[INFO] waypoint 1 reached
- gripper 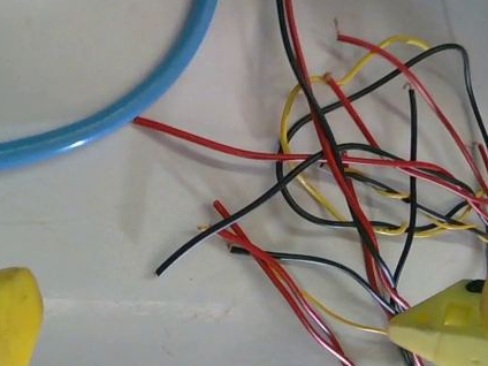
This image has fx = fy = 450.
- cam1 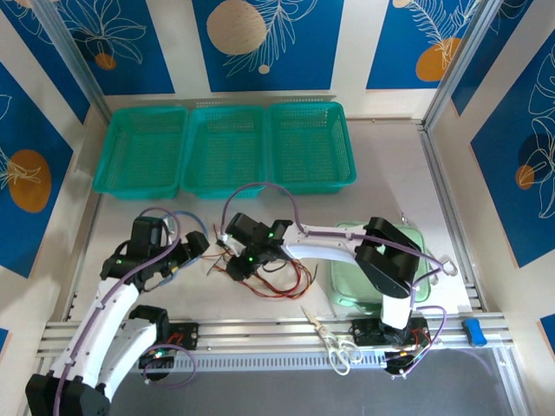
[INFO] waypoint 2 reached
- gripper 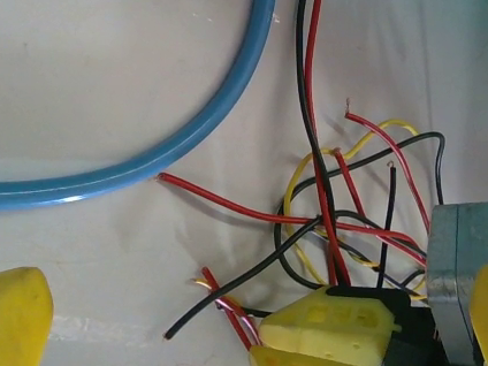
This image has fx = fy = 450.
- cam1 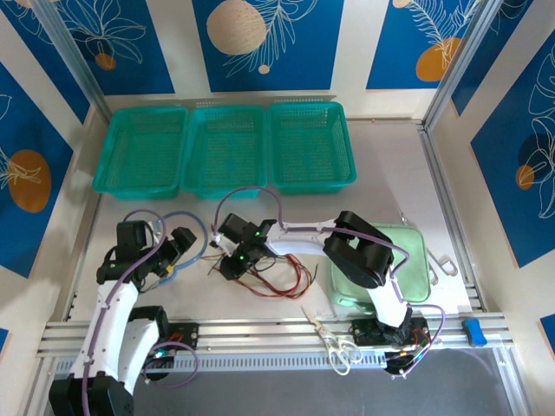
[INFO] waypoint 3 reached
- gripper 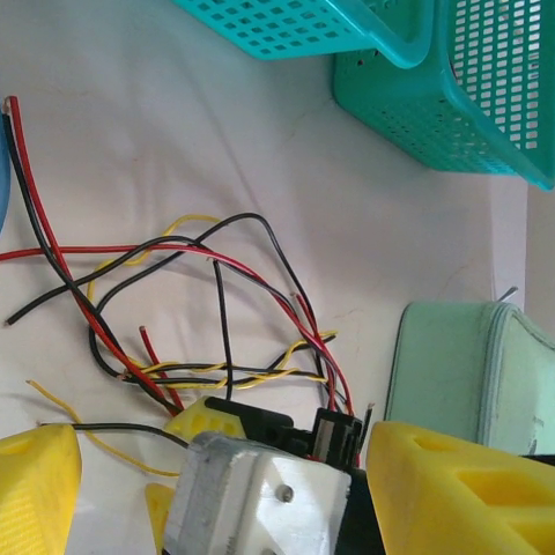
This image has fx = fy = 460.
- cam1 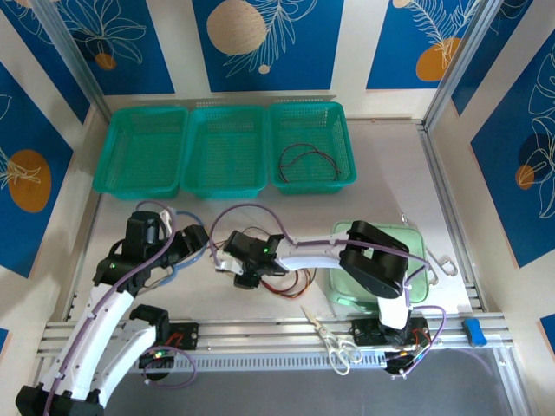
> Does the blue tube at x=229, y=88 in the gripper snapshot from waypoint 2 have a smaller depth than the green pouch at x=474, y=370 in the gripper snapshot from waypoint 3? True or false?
true
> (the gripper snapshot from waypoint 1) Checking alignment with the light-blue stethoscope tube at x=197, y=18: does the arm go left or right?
left
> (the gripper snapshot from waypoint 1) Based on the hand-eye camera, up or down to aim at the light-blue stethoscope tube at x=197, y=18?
up
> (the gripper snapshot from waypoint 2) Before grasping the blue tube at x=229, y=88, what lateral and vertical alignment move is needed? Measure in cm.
1.2 left, 0.4 up
